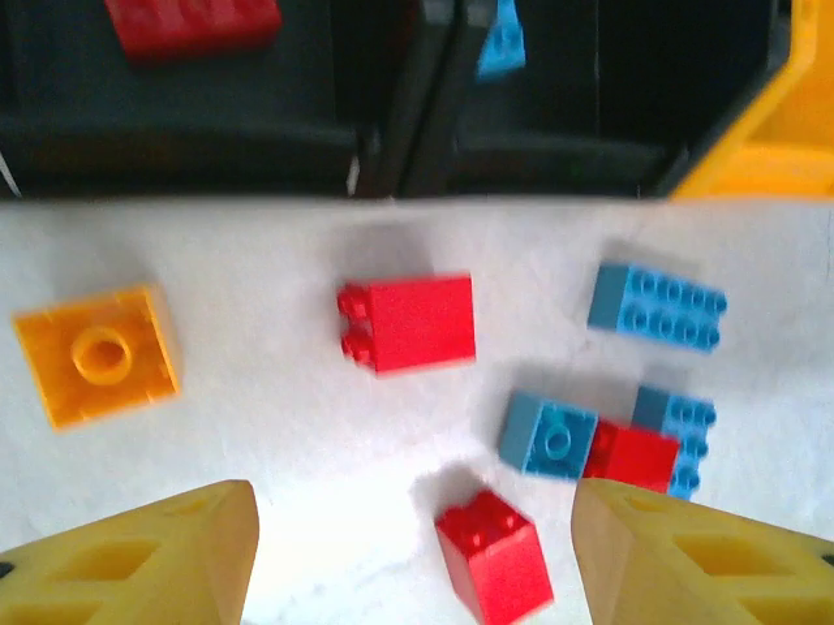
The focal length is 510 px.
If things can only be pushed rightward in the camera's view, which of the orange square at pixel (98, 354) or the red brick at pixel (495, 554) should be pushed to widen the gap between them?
the red brick

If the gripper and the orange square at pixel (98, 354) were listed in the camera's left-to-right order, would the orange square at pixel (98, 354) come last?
no

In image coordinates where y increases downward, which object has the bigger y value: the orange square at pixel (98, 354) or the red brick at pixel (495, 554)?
the red brick

